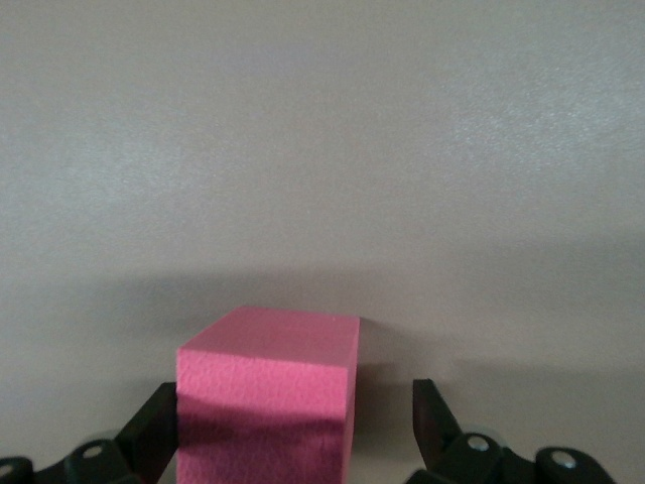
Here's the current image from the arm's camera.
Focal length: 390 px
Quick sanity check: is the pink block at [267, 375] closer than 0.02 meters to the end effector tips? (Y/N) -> N
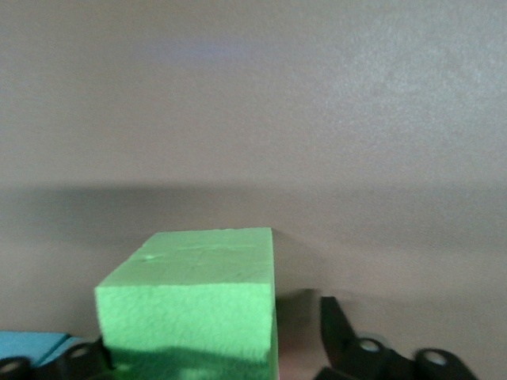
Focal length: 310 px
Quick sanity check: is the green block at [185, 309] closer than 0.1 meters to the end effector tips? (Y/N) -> Y
